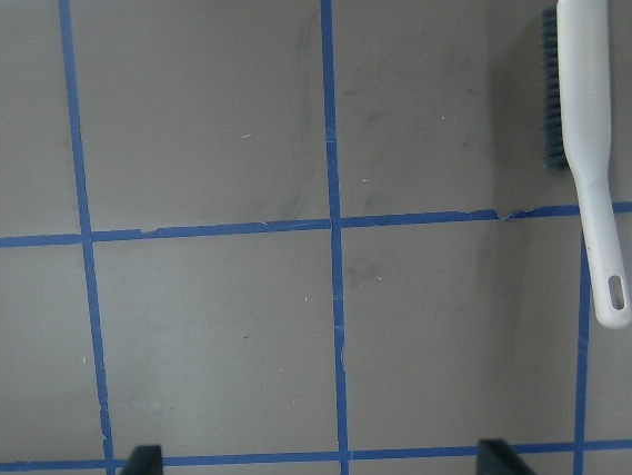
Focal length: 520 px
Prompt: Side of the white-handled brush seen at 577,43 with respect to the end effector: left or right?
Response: right

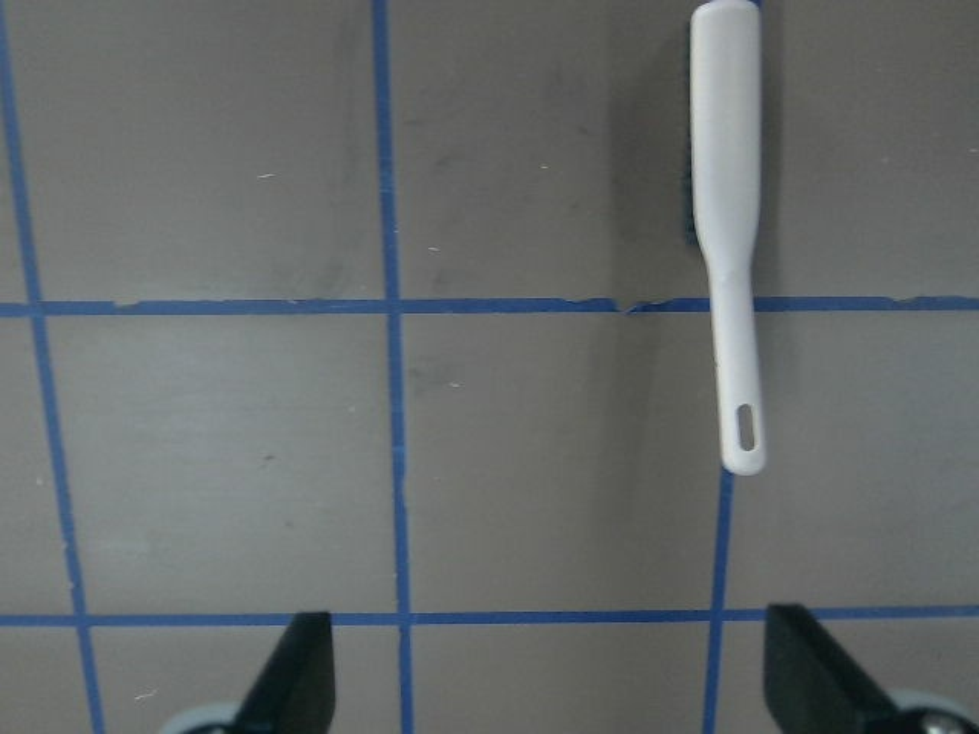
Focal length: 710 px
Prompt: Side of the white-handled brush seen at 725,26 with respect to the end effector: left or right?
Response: right

